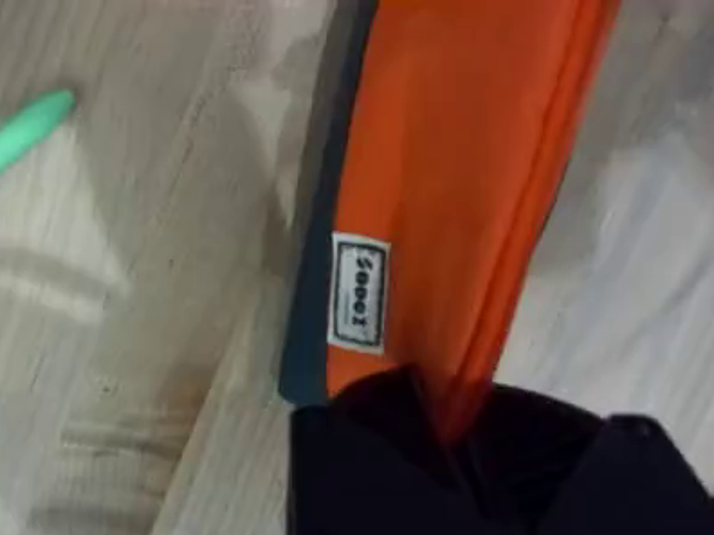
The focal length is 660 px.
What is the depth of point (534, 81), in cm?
15.7
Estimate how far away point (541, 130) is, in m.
0.158
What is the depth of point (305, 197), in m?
0.240
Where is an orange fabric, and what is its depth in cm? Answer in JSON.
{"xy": [476, 63], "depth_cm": 16.9}
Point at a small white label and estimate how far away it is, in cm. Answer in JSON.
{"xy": [357, 308], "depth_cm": 20.6}
